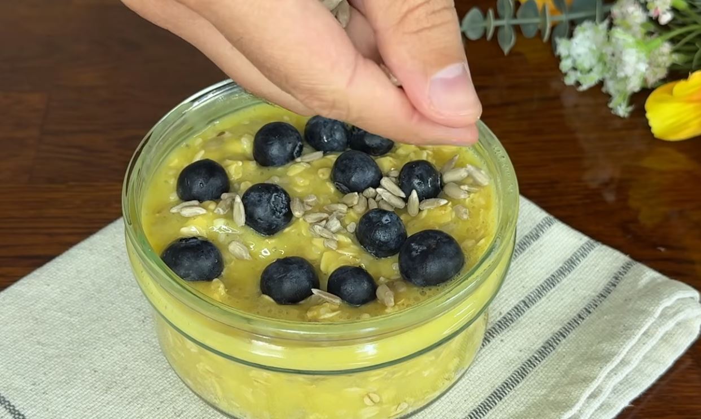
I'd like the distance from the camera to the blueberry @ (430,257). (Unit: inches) 13.3 inches.
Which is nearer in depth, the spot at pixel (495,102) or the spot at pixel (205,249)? The spot at pixel (205,249).
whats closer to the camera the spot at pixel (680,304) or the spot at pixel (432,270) The spot at pixel (432,270).
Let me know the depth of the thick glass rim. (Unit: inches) 12.7 inches.
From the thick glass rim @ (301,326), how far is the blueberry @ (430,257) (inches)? 1.6 inches.
